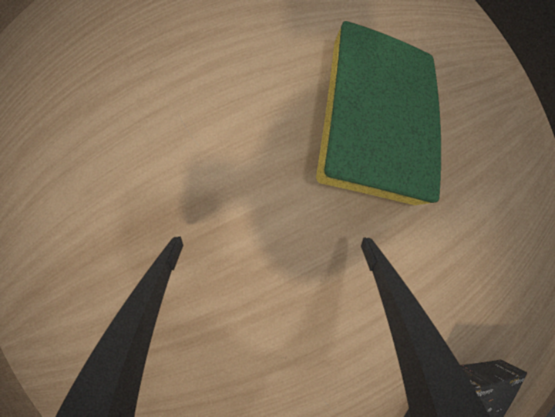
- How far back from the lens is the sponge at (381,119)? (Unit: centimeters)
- Around 12.1 cm.
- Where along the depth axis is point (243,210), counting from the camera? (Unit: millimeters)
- 137 mm from the camera.
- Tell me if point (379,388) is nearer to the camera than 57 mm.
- no
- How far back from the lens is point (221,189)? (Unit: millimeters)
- Its depth is about 136 mm.
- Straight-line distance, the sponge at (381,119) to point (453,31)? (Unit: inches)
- Somewhere around 7.7 in.
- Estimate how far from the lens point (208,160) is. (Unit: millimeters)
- Point (208,160) sits about 137 mm away.
